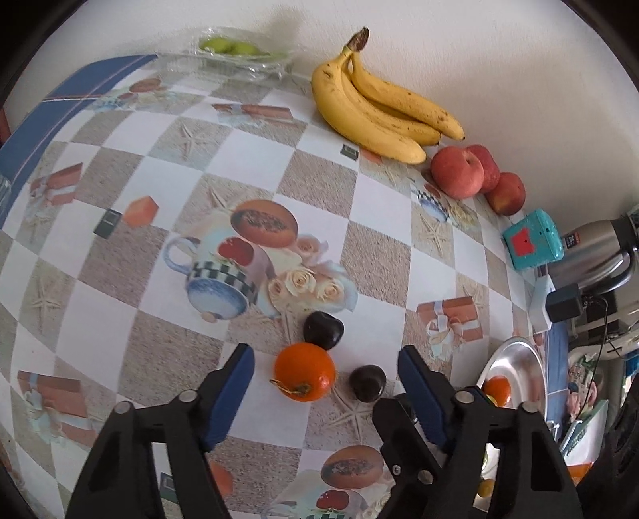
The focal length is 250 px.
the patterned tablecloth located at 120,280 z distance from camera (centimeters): 13.0
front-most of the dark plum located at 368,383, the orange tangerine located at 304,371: orange tangerine
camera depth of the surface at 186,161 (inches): 6.8
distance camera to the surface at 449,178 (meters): 0.256
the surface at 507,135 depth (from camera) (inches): 11.1
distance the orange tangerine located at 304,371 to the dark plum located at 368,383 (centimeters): 5.1
